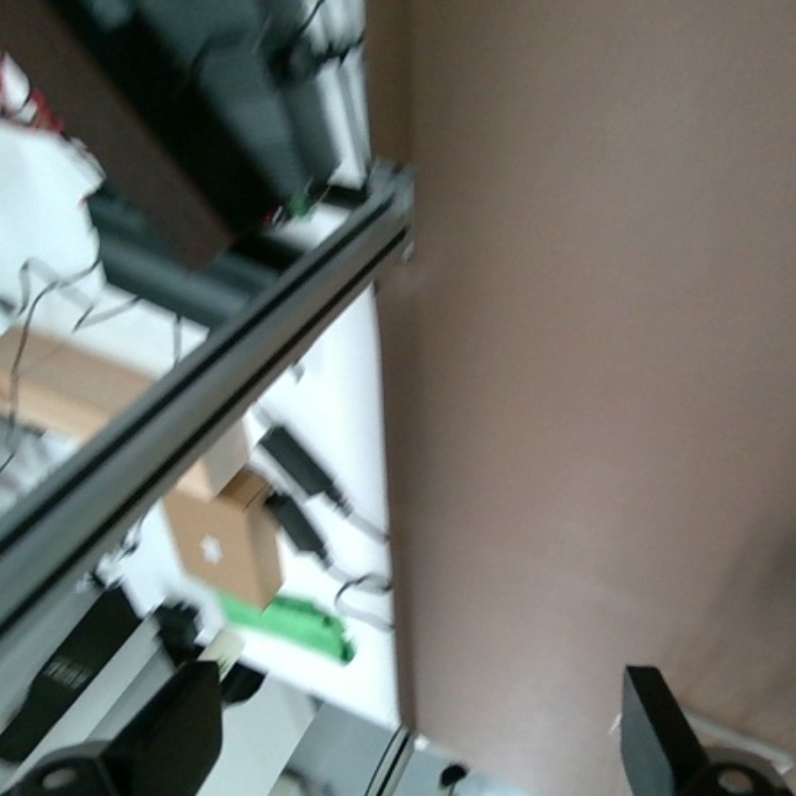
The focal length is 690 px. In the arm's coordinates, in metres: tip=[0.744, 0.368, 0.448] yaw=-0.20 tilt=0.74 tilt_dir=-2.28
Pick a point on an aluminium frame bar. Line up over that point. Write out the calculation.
Aluminium frame bar: pixel (167, 480)
Where the gripper would land: (715, 109)
Offset right in the image ≈ -0.186 m
Offset up in the image ≈ -0.090 m
Image right, in the arm's axes = (cos(yaw), sin(yaw)) = (cos(-0.20), sin(-0.20)) = (0.980, -0.199)
Image up, in the arm's axes = (-sin(yaw), cos(yaw)) = (0.199, 0.980)
Move = offset right × image right + offset up × image up = -0.186 × (0.980, -0.199) + (-0.090) × (0.199, 0.980) = (-0.200, -0.051) m
Goal = tip + move = (0.744, 0.368) + (-0.200, -0.051) = (0.544, 0.317) m
Length of the move = √((-0.200)² + (-0.051)²) = 0.206 m
Lined up to begin with (within 0.02 m)? 0.206 ≥ 0.02, so no
